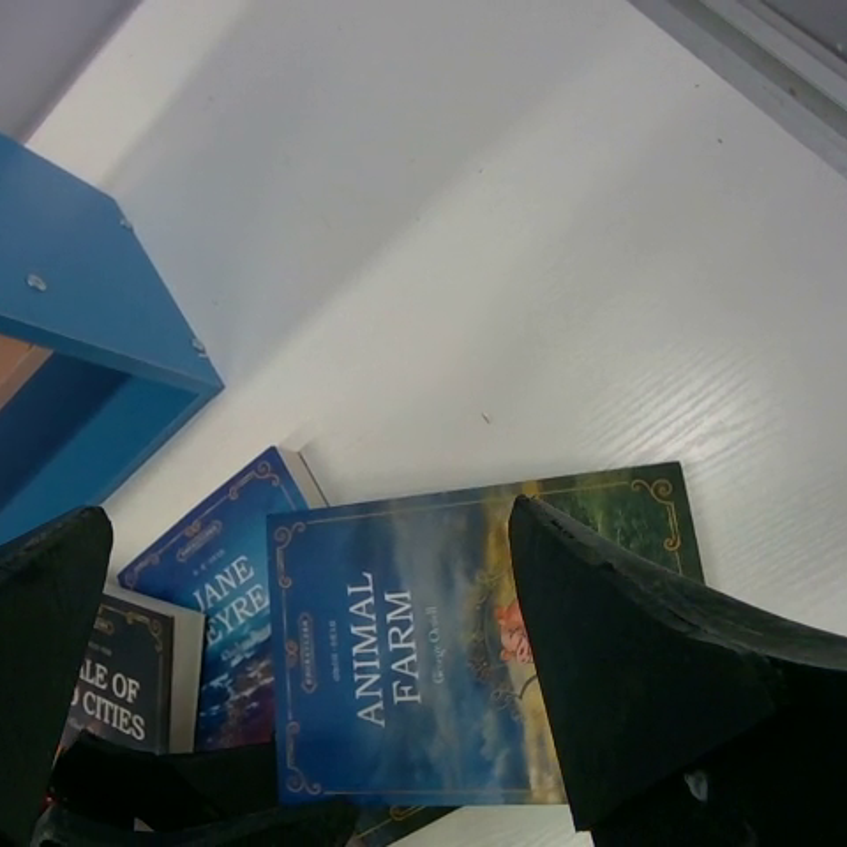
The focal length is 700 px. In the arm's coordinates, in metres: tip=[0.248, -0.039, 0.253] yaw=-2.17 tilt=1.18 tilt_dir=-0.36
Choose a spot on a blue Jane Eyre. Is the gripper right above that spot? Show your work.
Blue Jane Eyre: pixel (219, 588)
Going straight down, the gripper lands at: (544, 559)
Error right in the image ≈ -0.175 m
Error up in the image ≈ -0.011 m
Image right, in the arm's axes = (cos(yaw), sin(yaw)) = (cos(-2.17), sin(-2.17)) = (-0.564, -0.826)
Image up, in the arm's axes = (-sin(yaw), cos(yaw)) = (0.826, -0.564)
Move = error right · image right + error up · image up = -0.175 · (-0.564, -0.826) + (-0.011) · (0.826, -0.564) = (0.090, 0.151) m
New position = tip + move = (0.248, -0.039) + (0.090, 0.151) = (0.338, 0.112) m
Distance to move = √(0.090² + 0.151²) = 0.176 m
Lined up (within 0.02 m)? 0.176 ≥ 0.02, so no
